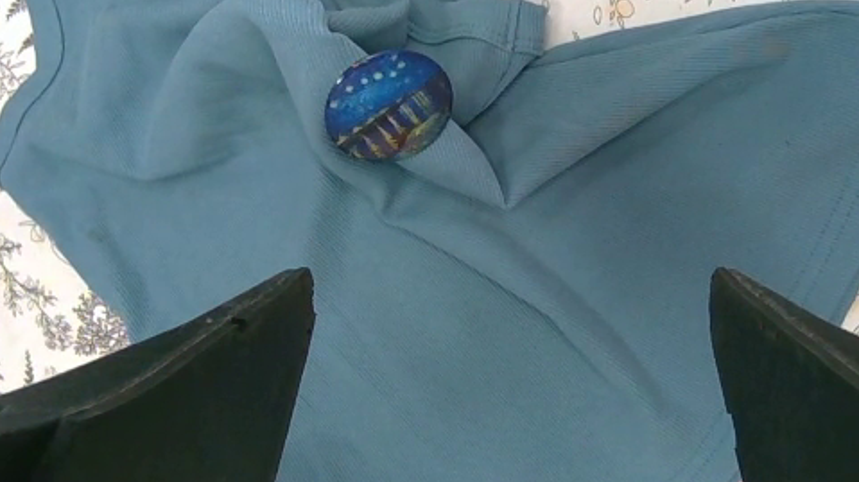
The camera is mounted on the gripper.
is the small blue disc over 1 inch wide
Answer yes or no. Yes.
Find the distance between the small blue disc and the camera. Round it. The small blue disc sits about 9 inches away.
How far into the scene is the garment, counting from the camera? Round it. 12 inches.
